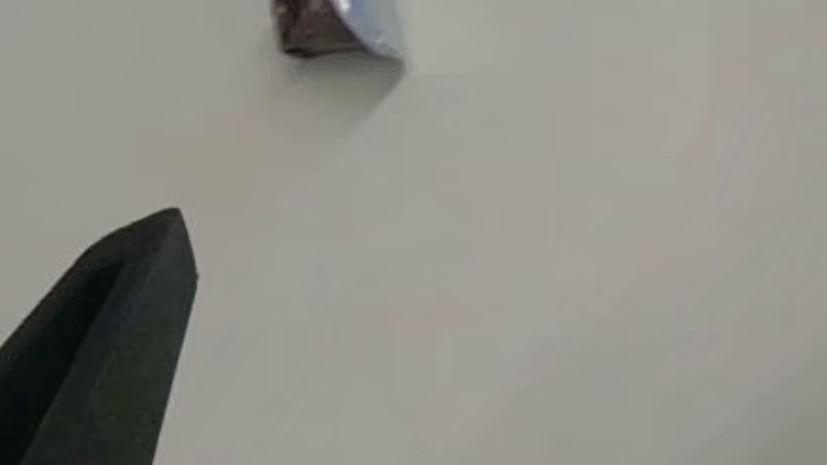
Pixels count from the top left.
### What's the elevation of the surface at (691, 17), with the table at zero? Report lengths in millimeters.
0 millimeters

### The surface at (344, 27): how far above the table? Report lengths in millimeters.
23 millimeters

